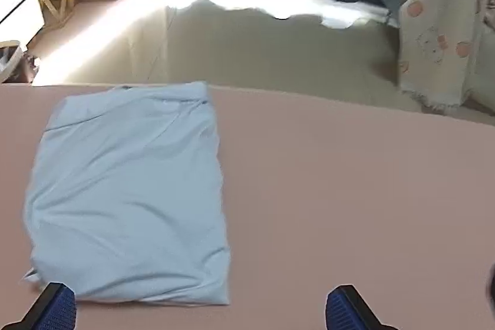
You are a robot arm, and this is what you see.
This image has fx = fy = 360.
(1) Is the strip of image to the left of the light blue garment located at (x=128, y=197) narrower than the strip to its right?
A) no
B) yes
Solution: B
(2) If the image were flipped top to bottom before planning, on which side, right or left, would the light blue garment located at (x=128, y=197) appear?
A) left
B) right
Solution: A
